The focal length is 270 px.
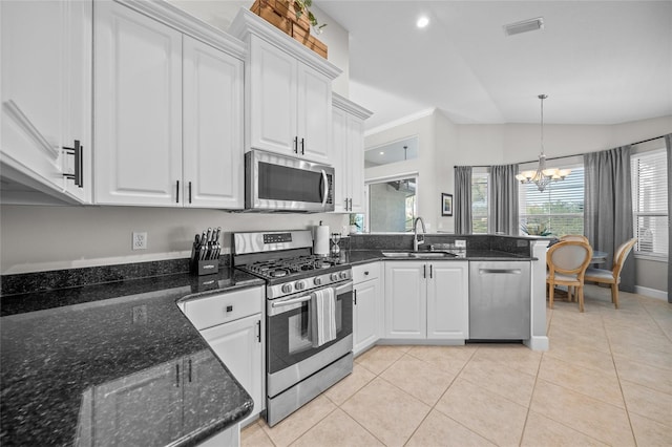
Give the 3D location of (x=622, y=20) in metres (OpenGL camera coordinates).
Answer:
(2.85, 2.02, -2.64)

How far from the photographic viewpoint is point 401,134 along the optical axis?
544 centimetres

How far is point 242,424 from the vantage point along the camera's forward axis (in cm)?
161

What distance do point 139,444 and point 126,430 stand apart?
0.05 meters

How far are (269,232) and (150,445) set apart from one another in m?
1.90

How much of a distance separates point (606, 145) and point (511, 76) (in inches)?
113

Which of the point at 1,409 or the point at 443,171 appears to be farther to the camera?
the point at 443,171

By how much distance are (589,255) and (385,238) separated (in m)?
2.78

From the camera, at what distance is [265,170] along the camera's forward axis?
1.90 m

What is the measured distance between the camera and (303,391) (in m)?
1.79

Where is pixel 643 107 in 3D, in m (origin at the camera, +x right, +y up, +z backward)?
(4.94, 1.87, -4.27)

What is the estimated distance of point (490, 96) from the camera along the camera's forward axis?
4383 millimetres

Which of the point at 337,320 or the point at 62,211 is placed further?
the point at 337,320

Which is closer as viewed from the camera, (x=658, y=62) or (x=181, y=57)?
(x=181, y=57)

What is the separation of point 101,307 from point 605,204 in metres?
6.93

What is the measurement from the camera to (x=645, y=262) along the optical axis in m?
4.53

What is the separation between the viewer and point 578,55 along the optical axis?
3.19 m

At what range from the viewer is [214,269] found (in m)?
1.78

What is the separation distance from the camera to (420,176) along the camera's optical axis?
5.02m

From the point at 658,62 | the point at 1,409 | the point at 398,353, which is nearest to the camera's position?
the point at 1,409

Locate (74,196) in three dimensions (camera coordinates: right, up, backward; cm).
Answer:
(-105, 11, -106)

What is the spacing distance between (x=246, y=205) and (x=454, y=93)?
408cm

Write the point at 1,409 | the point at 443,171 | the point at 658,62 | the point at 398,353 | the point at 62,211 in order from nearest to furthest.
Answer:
the point at 1,409, the point at 62,211, the point at 398,353, the point at 658,62, the point at 443,171
